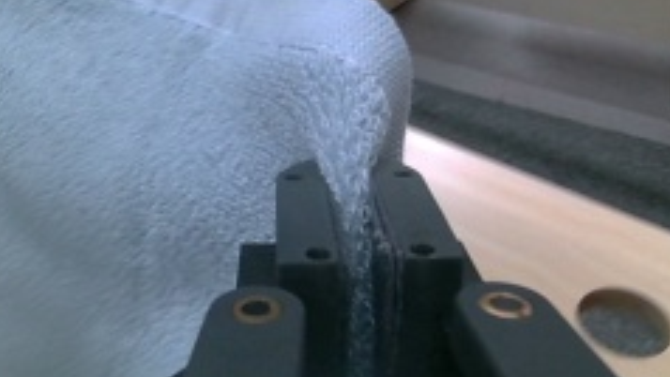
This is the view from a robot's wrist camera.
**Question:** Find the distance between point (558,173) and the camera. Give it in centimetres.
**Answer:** approximately 150.1 cm

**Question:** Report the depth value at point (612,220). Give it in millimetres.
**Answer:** approximately 424 mm

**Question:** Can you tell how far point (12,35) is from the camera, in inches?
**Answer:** approximately 8.5 in

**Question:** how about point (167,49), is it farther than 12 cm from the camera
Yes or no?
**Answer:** yes

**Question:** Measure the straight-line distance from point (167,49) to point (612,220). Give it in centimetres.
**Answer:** approximately 34.1 cm

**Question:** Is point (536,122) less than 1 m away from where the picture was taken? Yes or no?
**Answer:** no

